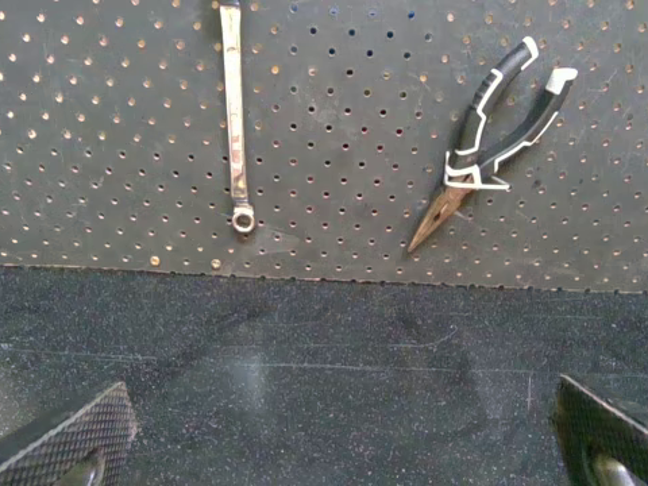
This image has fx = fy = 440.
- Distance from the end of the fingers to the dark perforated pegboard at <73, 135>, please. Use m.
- 0.33 metres
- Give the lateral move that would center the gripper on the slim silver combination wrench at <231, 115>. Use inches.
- Left 3 inches
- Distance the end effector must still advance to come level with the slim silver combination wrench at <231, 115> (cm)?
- 24 centimetres
